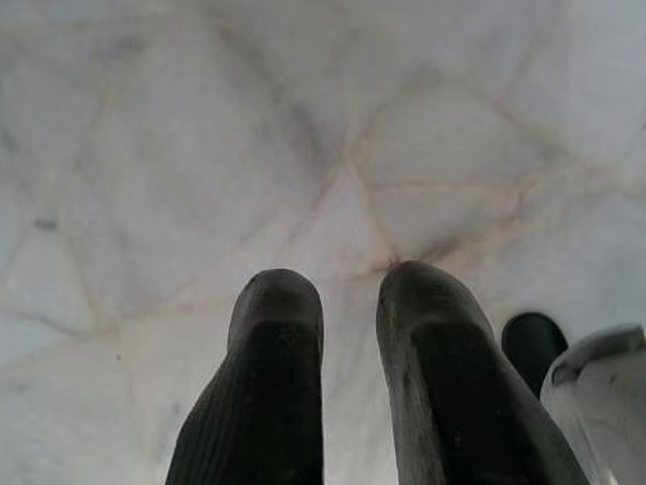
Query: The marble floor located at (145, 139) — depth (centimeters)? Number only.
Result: 73.7
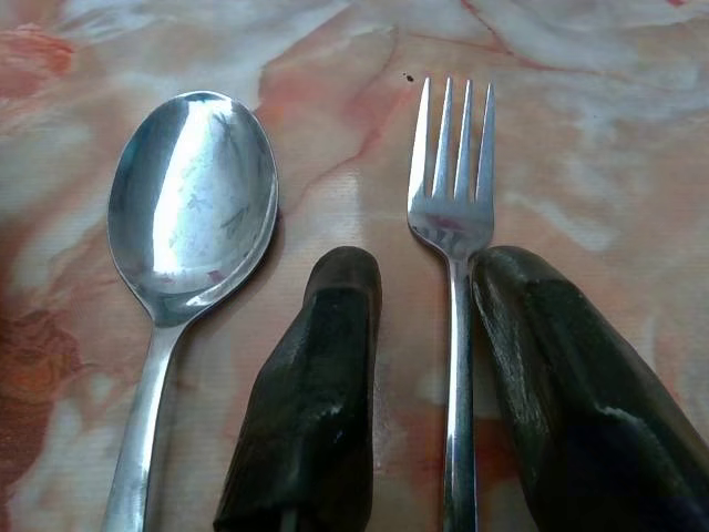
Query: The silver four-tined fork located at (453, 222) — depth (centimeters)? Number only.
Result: 12.1
